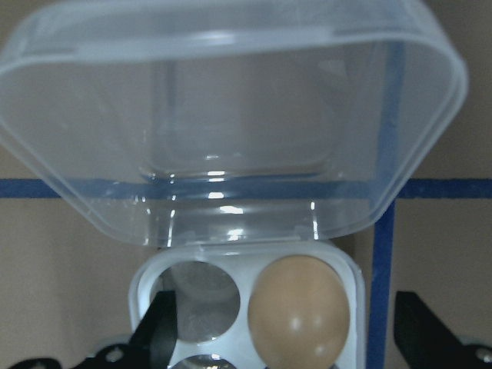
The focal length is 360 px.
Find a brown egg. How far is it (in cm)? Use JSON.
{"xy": [297, 310], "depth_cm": 13.1}
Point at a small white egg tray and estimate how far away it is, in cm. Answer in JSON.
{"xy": [243, 261], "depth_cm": 15.0}
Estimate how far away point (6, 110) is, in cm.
17.4
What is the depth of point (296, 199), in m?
0.179
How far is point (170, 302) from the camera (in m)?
0.134
